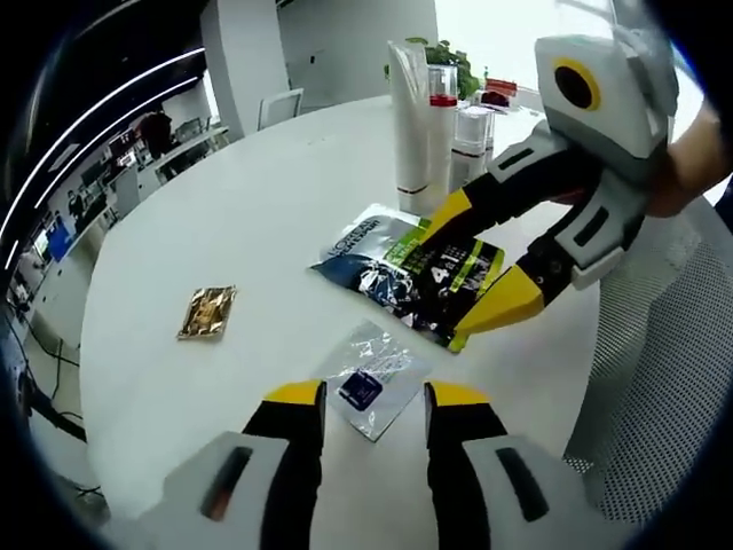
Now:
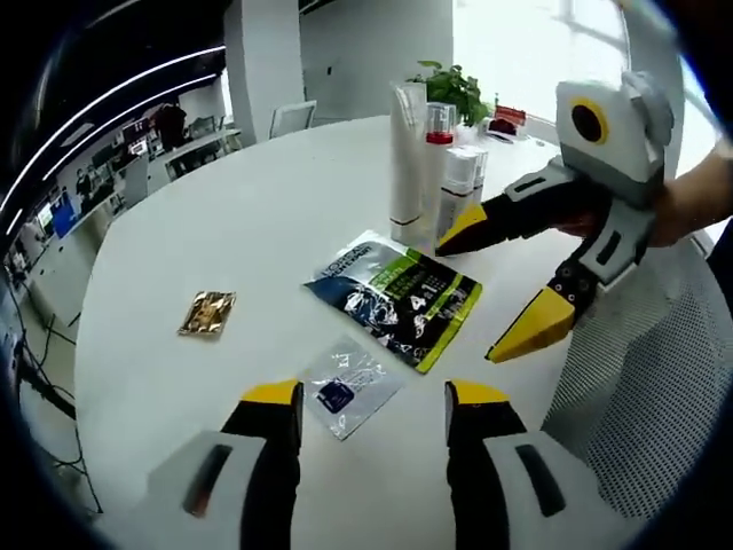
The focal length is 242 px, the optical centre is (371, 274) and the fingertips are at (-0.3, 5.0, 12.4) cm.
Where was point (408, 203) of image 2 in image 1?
[416, 170]
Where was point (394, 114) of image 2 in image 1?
[395, 76]
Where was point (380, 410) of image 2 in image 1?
[413, 402]
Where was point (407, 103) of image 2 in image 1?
[408, 66]
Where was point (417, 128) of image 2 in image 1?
[420, 91]
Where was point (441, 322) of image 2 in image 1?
[468, 294]
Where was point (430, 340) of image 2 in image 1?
[458, 315]
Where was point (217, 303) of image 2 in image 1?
[216, 300]
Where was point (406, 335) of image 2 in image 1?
[431, 311]
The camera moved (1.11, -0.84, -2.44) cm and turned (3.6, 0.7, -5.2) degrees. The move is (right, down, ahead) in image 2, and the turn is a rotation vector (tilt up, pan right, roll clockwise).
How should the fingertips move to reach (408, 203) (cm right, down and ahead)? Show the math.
Match in image 1: (416, 170)
Lens distortion: too large to triangulate
Depth by eye: about 25.7 cm
Right of the camera: about 4.0 cm
Down from the camera: about -7.8 cm
Offset = (right, down, depth) - fingertips = (4.0, -7.8, 25.7) - (-0.3, 5.0, 12.4) = (4.3, -12.8, 13.3) cm
Between the fingers? no
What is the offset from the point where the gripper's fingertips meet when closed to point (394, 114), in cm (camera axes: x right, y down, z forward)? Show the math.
Match in image 1: (395, 76)
Lens distortion: too large to triangulate
Depth by eye: about 18.7 cm
Right of the camera: about 2.1 cm
Down from the camera: about -14.7 cm
Offset = (right, down, depth) - fingertips = (2.1, -14.7, 18.7) - (-0.3, 5.0, 12.4) = (2.4, -19.7, 6.3) cm
Between the fingers? no
